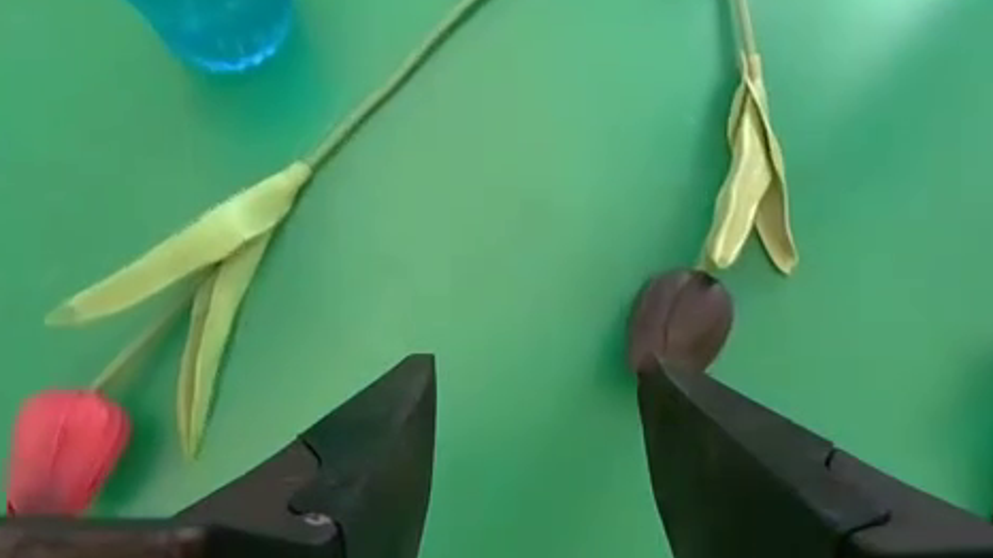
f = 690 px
offset from gripper axis to the pinkish-red tulip located at 73,429 - Left: 13.3 cm; down: 6.8 cm
the leaf located at 243,218 distance from fingertips - 17.8 cm
fingertip advance needed to reach the pinkish-red tulip located at 73,429 - 9.3 cm
